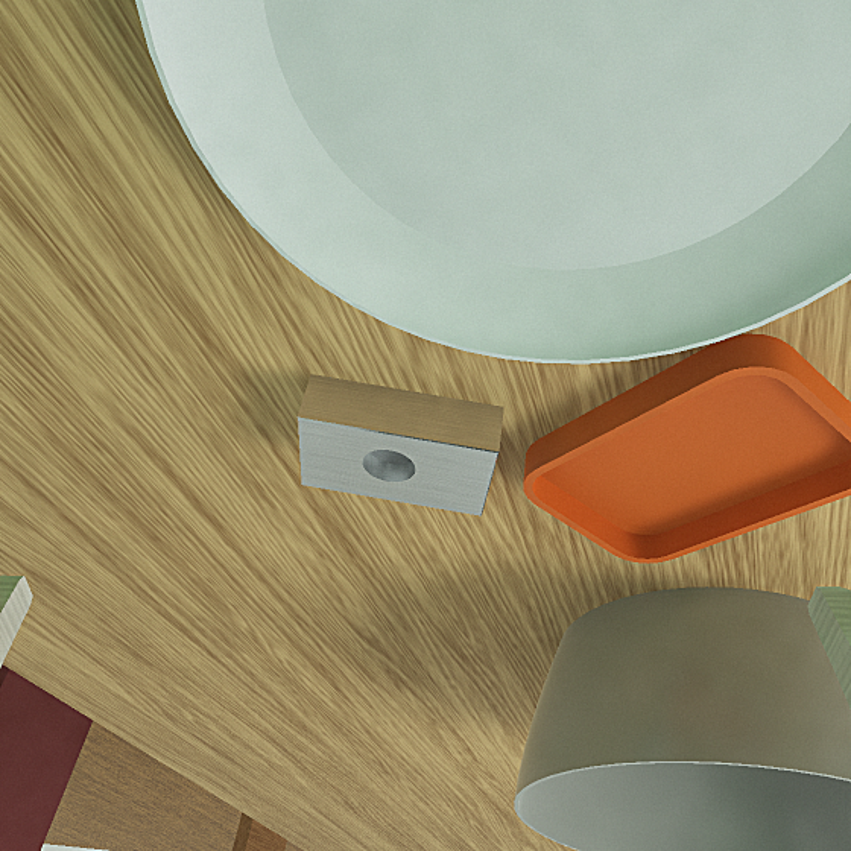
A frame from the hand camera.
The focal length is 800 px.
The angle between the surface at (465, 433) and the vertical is 0 deg.
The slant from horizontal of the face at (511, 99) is 0 deg.
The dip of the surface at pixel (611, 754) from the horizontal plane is 85 deg.
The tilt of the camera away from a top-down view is 52 deg.
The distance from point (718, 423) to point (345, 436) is 148mm.
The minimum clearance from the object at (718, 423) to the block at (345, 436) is 14mm.
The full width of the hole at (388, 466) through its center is 23mm.
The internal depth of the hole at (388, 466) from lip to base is 10mm.
